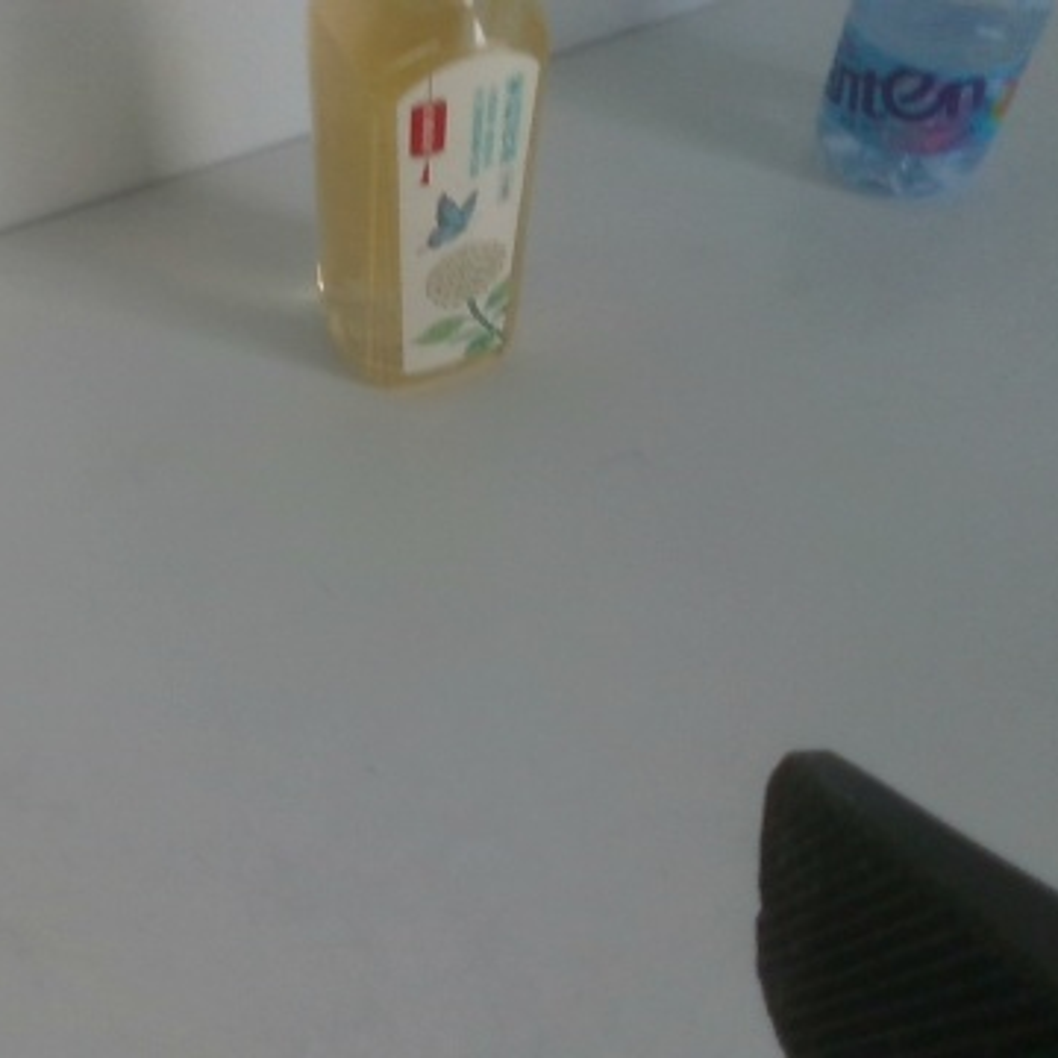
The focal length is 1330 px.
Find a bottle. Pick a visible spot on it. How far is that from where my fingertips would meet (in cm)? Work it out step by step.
Where the fingertips would meet: at (381, 856), depth ≈ 11.9 cm
Bottle: at (427, 63), depth ≈ 34.2 cm
Ahead = object depth - fingertip depth = 34.2 - 11.9 = 22.3 cm
Right of the fingertips ≈ 1.9 cm
Down from the fingertips ≈ -15.0 cm
Straight-line distance = √(ahead² + right² + down²) = √(22.3² + 1.9² + (-15.0)²) = 26.9 cm
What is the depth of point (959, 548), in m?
0.402
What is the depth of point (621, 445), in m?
0.433
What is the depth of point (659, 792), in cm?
35.4
